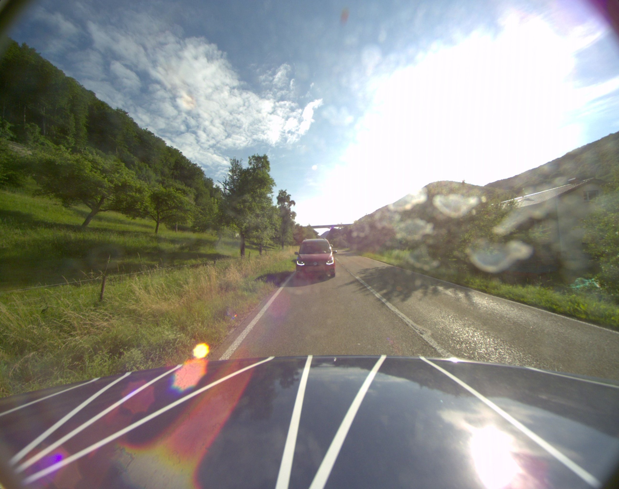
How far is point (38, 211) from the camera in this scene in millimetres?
20342

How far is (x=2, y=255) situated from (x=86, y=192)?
28.2 feet

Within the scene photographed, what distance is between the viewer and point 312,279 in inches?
391

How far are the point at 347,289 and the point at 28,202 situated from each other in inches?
1257

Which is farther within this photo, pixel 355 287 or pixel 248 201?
pixel 248 201

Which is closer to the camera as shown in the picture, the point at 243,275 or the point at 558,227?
the point at 243,275

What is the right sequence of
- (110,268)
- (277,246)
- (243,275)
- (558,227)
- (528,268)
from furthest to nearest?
(277,246) > (558,227) > (528,268) > (110,268) > (243,275)

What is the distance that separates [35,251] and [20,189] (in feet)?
143

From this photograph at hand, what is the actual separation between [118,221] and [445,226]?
36.7 metres

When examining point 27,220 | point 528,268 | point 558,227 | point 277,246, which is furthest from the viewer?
point 277,246

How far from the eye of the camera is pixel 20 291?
722 cm

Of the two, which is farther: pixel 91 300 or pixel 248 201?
pixel 248 201

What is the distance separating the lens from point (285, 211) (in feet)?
113

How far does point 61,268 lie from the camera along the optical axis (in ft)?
31.8

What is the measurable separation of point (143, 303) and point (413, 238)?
1495 cm

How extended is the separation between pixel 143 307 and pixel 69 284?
6689 millimetres

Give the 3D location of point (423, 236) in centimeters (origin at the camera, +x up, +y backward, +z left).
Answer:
(65, -1428, -741)

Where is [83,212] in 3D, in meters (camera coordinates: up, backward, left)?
(4.02, -25.55, 26.68)

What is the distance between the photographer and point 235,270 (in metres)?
12.3

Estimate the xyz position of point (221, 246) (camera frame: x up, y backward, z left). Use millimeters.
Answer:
(78, -23604, 9727)

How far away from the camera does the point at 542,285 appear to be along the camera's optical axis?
1365cm

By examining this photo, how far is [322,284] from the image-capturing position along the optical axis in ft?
28.3

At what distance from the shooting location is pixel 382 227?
34.6 m
